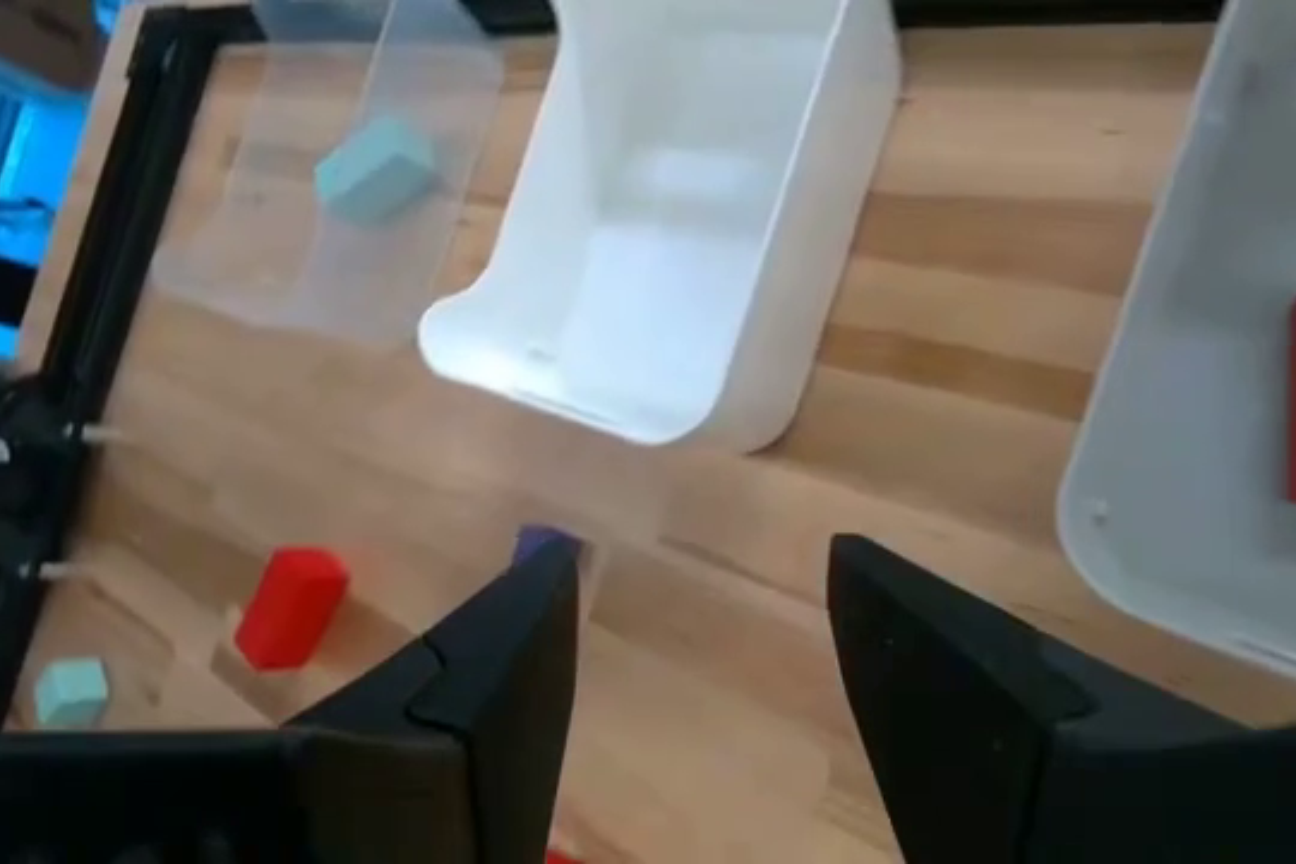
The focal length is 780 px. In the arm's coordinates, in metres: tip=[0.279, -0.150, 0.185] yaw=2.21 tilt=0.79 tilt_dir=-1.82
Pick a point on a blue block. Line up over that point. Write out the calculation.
Blue block: pixel (375, 176)
Spot straight below the gripper: (971, 593)
Gap right in the picture ≈ -0.269 m
Gap up in the picture ≈ 0.222 m
Picture right, in the arm's axes = (cos(yaw), sin(yaw)) = (cos(2.21), sin(2.21)) = (-0.597, 0.803)
Picture up, in the arm's axes = (-sin(yaw), cos(yaw)) = (-0.803, -0.597)
Move = gap right × picture right + gap up × picture up = -0.269 × (-0.597, 0.803) + 0.222 × (-0.803, -0.597) = (-0.018, -0.349) m
Goal = tip + move = (0.279, -0.150) + (-0.018, -0.349) = (0.261, -0.499) m
Length of the move = √((-0.018)² + (-0.349)²) = 0.349 m
Lined up before moving (within 0.02 m)? 0.349 ≥ 0.02, so no
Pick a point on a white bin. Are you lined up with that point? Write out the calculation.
White bin: pixel (637, 322)
Spot straight below the gripper: (971, 593)
Gap right in the picture ≈ -0.129 m
Gap up in the picture ≈ 0.122 m
Picture right, in the arm's axes = (cos(yaw), sin(yaw)) = (cos(2.21), sin(2.21)) = (-0.597, 0.803)
Picture up, in the arm's axes = (-sin(yaw), cos(yaw)) = (-0.803, -0.597)
Move = gap right × picture right + gap up × picture up = -0.129 × (-0.597, 0.803) + 0.122 × (-0.803, -0.597) = (-0.021, -0.176) m
Goal = tip + move = (0.279, -0.150) + (-0.021, -0.176) = (0.258, -0.326) m
Length of the move = √((-0.021)² + (-0.176)²) = 0.177 m
Lined up (within 0.02 m)? 0.177 ≥ 0.02, so no
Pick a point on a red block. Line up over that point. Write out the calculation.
Red block: pixel (301, 591)
Spot straight below the gripper: (971, 593)
Gap right in the picture ≈ -0.319 m
Gap up in the picture ≈ 0.004 m
Picture right, in the arm's axes = (cos(yaw), sin(yaw)) = (cos(2.21), sin(2.21)) = (-0.597, 0.803)
Picture up, in the arm's axes = (-sin(yaw), cos(yaw)) = (-0.803, -0.597)
Move = gap right × picture right + gap up × picture up = -0.319 × (-0.597, 0.803) + 0.004 × (-0.803, -0.597) = (0.187, -0.259) m
Goal = tip + move = (0.279, -0.150) + (0.187, -0.259) = (0.466, -0.409) m
Length of the move = √(0.187² + (-0.259)²) = 0.319 m
Lined up before moving (within 0.02 m)? 0.319 ≥ 0.02, so no
